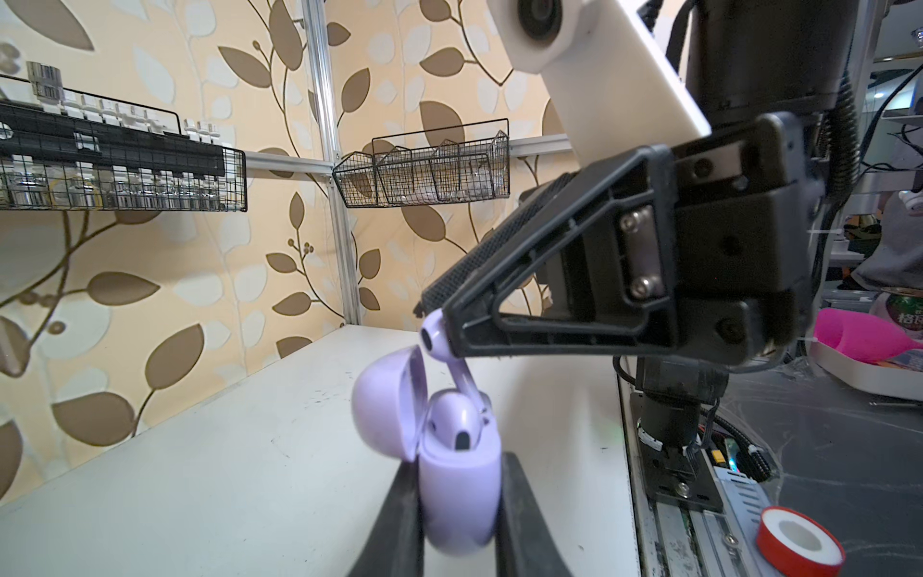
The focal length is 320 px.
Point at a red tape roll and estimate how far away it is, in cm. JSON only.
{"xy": [796, 544], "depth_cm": 26.6}
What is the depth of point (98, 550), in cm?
32.8
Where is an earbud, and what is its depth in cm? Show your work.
Position in the image: (453, 421)
Edges: (429, 413), (481, 429)
Size in the image = sqrt((481 - 429)^2 + (429 - 413)^2) = 54 px
True size ≈ 1.5 cm
Depth = focal length * true size / size in the image = 320 * 1.5 / 54 = 8.9 cm
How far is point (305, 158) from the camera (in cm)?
78.3
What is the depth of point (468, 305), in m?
0.10
